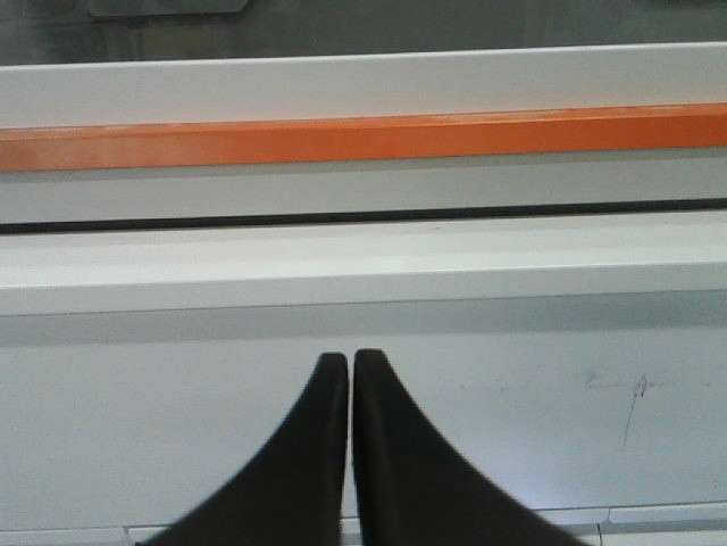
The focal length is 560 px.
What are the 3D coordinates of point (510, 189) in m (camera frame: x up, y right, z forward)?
(0.041, 0.106, 0.366)

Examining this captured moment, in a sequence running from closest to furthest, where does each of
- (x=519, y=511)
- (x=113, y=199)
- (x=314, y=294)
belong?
1. (x=519, y=511)
2. (x=314, y=294)
3. (x=113, y=199)

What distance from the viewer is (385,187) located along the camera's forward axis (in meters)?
0.363

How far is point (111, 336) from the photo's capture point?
13.59 inches

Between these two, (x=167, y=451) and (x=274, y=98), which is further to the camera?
(x=167, y=451)

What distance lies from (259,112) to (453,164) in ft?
0.416

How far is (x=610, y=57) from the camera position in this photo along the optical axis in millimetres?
336

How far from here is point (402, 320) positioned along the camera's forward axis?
34.5 cm

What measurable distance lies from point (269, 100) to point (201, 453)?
0.794ft

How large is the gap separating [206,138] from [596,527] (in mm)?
401

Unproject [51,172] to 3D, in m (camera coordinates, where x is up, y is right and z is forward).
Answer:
(0.050, -0.187, 0.353)

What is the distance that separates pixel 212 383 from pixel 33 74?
0.220 m

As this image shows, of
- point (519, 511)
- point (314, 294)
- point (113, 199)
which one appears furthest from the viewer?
point (113, 199)

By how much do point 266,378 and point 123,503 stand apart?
156mm

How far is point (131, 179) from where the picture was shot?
1.178 feet

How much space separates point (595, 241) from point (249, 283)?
21.2 centimetres

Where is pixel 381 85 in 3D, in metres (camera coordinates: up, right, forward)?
(0.102, 0.020, 0.341)

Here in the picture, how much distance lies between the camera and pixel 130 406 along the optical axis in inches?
14.53

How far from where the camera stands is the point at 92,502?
40.7 cm

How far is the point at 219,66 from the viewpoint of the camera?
0.336 metres

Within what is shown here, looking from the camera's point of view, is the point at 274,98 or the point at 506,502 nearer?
the point at 506,502

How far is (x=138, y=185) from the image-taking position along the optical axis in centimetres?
36.2
